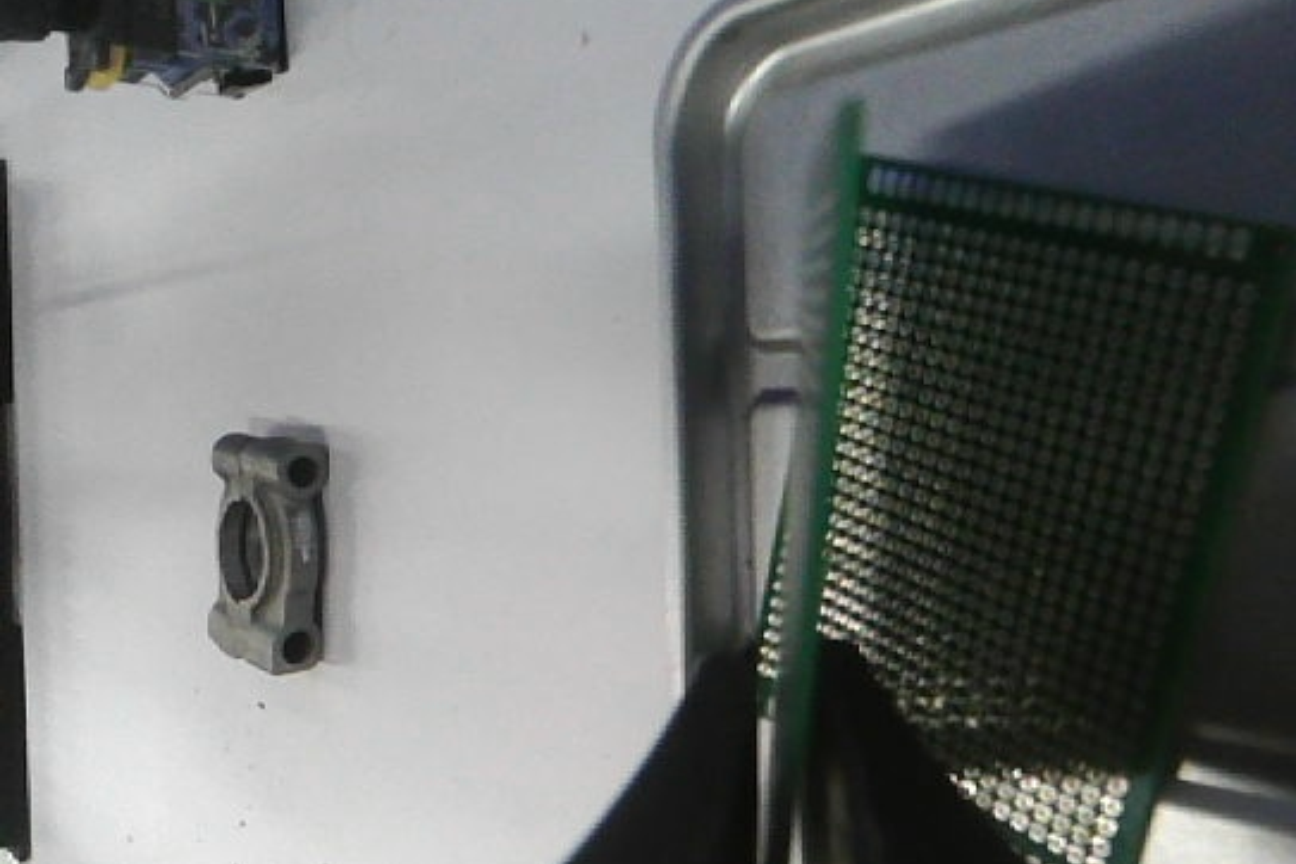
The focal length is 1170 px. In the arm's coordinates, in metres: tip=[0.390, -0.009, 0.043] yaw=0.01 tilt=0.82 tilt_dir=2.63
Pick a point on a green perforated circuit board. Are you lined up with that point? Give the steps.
Green perforated circuit board: at (1051, 490)
Where the gripper would land if lowered vertically: (998, 674)
Error right in the image ≈ 0.008 m
Error up in the image ≈ 0.022 m
Image right, in the arm's axes = (cos(yaw), sin(yaw)) = (cos(0.01), sin(0.01)) = (1.000, 0.010)
Image up, in the arm's axes = (-sin(yaw), cos(yaw)) = (-0.010, 1.000)
Move = error right * image right + error up * image up = 0.008 * (1.000, 0.010) + 0.022 * (-0.010, 1.000) = (0.008, 0.022) m
Goal = tip + move = (0.390, -0.009) + (0.008, 0.022) = (0.398, 0.013) m
Distance to move = sqrt(0.008^2 + 0.022^2) = 0.023 m
Lined up (within 0.02 m)? 0.023 >= 0.02, so no
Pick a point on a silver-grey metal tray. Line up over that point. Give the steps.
Silver-grey metal tray: at (719, 227)
Where the gripper would land if lowered vertically: (998, 674)
Error right in the image ≈ -0.045 m
Error up in the image ≈ 0.060 m
Image right, in the arm's axes = (cos(yaw), sin(yaw)) = (cos(0.01), sin(0.01)) = (1.000, 0.010)
Image up, in the arm's axes = (-sin(yaw), cos(yaw)) = (-0.010, 1.000)
Move = error right * image right + error up * image up = -0.045 * (1.000, 0.010) + 0.060 * (-0.010, 1.000) = (-0.046, 0.060) m
Goal = tip + move = (0.390, -0.009) + (-0.046, 0.060) = (0.344, 0.051) m
Distance to move = sqrt((-0.046)^2 + 0.060^2) = 0.076 m
Lined up before the move (within 0.02 m)? 0.076 >= 0.02, so no
